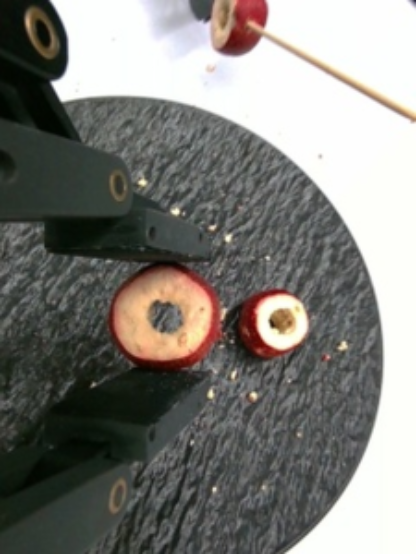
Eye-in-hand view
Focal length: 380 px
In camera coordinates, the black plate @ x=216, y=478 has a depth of 145 millimetres.
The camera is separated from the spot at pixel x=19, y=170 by 47 millimetres.
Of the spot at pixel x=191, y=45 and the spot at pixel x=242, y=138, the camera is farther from the spot at pixel x=191, y=45.
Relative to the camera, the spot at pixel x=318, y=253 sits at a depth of 199 millimetres.
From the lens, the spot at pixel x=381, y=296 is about 227 millimetres away.
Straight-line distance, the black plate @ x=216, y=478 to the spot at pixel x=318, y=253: 119 millimetres.
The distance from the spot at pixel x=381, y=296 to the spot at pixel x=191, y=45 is 203 millimetres.
